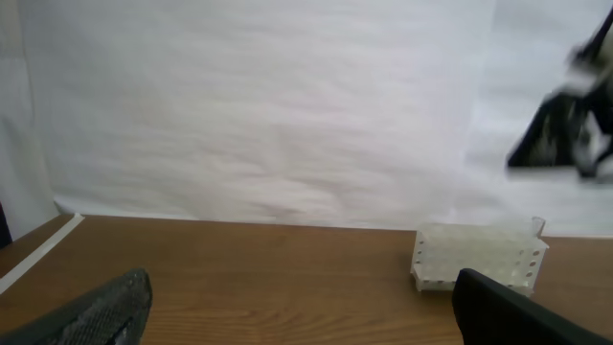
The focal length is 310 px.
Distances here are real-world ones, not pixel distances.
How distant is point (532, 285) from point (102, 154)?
0.827m

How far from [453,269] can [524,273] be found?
11.0 centimetres

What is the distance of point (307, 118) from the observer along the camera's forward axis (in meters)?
0.604

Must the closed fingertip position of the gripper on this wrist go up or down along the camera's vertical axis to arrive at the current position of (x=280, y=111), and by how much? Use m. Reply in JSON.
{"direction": "up", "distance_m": 0.156}

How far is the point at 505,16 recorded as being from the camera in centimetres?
53.2

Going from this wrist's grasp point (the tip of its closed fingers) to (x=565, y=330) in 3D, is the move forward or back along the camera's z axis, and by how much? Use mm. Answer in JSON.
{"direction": "back", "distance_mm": 33}

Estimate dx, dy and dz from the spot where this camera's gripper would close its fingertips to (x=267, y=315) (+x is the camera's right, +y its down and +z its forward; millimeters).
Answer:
(-46, 162, 335)

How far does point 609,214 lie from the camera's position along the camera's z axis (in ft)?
2.117

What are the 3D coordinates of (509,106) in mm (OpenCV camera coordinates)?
(393, -127, 581)

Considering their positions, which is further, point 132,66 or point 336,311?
point 132,66

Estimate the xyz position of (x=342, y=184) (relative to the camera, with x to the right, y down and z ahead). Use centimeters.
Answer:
(8.7, 2.2, 64.9)

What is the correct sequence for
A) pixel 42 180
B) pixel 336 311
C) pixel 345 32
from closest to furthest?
pixel 336 311
pixel 345 32
pixel 42 180

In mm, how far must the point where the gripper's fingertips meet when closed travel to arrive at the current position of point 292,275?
444

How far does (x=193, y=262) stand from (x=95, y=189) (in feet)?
1.039

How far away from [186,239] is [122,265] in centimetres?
12.1

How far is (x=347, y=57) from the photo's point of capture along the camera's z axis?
564mm

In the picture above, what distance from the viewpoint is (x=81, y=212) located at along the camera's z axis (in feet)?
2.291

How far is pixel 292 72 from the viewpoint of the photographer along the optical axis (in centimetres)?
57.6

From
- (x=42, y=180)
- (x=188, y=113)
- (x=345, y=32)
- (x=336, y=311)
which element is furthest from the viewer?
(x=42, y=180)

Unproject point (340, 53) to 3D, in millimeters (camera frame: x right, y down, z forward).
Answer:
(72, -219, 562)

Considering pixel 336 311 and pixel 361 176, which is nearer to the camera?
pixel 336 311

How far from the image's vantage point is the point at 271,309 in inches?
17.57

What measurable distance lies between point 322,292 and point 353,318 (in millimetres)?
66

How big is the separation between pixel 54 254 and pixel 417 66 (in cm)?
74.1

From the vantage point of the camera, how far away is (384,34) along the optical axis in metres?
0.549

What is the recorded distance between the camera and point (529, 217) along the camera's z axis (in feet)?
2.149

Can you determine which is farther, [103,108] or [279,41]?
[103,108]
